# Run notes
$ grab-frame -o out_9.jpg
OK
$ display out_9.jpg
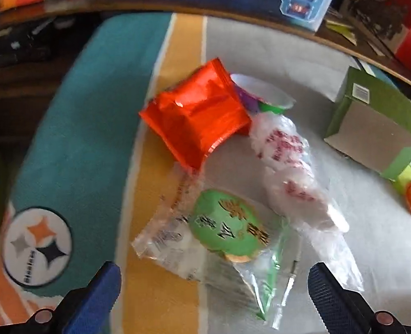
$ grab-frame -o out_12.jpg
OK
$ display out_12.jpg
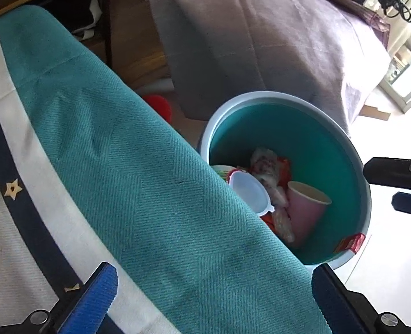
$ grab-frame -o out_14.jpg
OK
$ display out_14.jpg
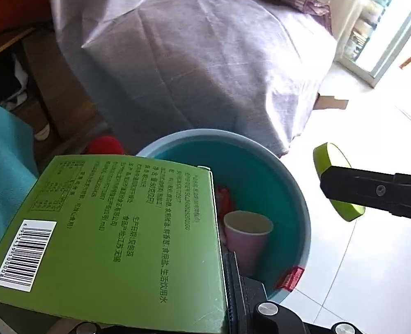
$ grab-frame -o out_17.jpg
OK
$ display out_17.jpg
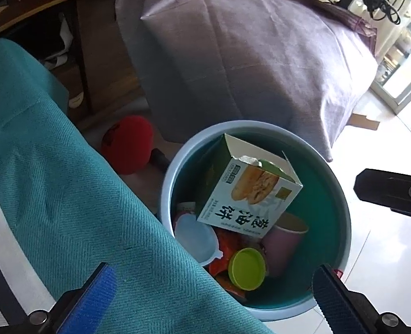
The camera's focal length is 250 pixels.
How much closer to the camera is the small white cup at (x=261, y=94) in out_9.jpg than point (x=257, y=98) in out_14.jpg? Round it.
11 cm
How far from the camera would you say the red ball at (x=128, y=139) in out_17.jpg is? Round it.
roughly 62 cm
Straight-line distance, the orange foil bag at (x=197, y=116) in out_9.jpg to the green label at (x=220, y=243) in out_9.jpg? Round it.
roughly 9 cm
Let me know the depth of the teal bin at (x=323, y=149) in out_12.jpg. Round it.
roughly 35 cm
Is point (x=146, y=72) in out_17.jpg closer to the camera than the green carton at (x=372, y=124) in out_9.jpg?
no
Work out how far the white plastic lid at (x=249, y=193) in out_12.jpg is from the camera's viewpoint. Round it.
roughly 31 cm
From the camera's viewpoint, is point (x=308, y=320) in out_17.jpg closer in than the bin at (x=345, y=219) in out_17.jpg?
no
